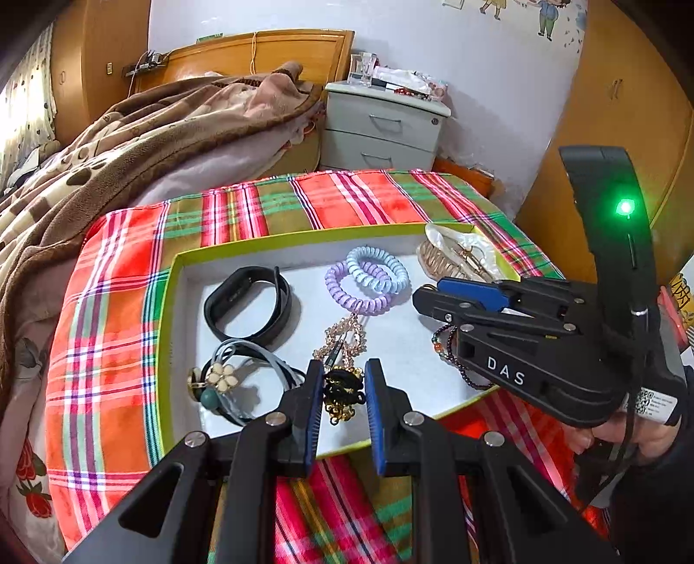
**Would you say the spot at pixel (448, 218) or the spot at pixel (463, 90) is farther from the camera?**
spot at pixel (463, 90)

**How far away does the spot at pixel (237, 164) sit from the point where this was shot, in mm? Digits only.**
466

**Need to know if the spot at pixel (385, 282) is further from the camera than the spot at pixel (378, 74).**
no

